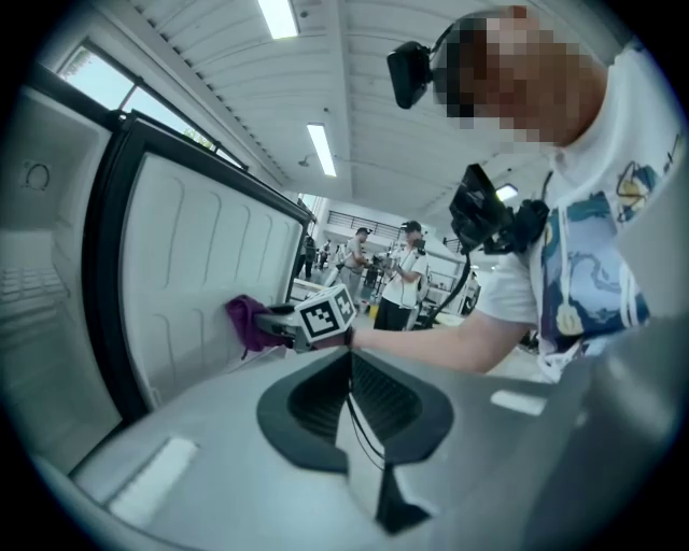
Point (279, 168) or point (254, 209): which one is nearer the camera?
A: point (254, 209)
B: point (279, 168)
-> A: point (254, 209)
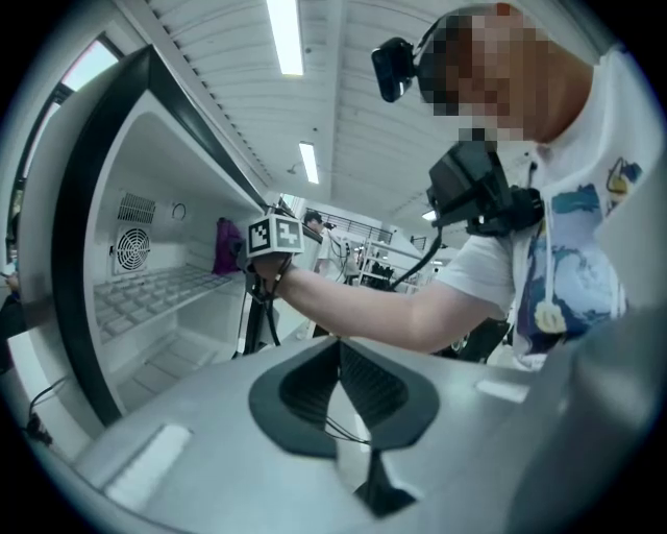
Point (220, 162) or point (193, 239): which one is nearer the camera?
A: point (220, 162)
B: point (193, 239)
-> A: point (220, 162)
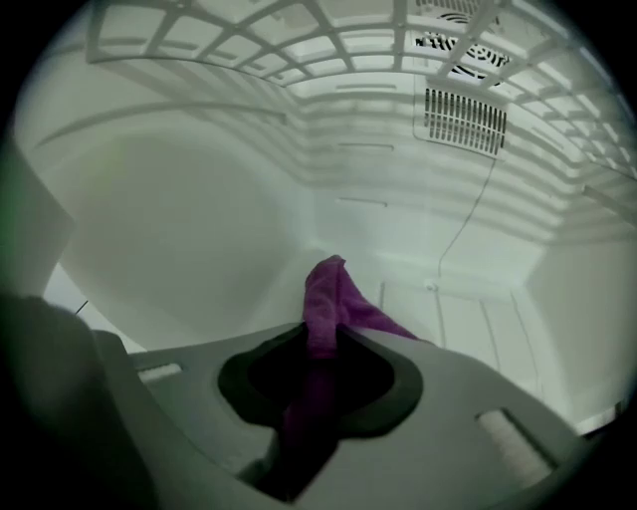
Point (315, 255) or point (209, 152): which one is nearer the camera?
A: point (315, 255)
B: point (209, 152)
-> B: point (209, 152)
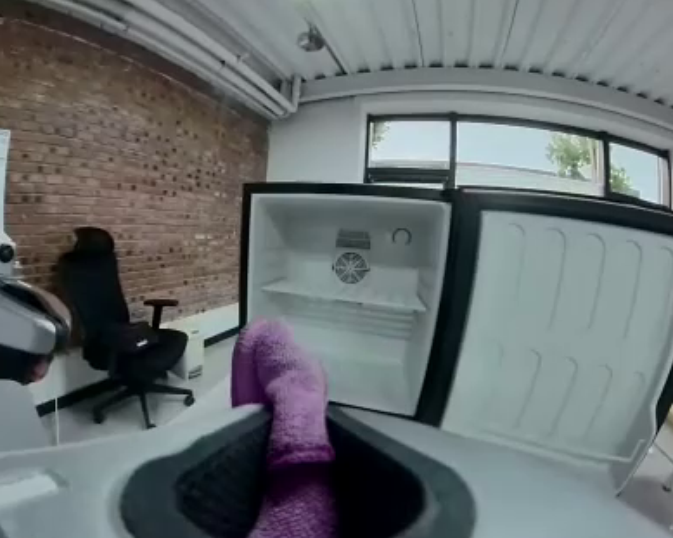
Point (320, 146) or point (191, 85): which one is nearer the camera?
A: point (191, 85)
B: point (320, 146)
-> A: point (191, 85)
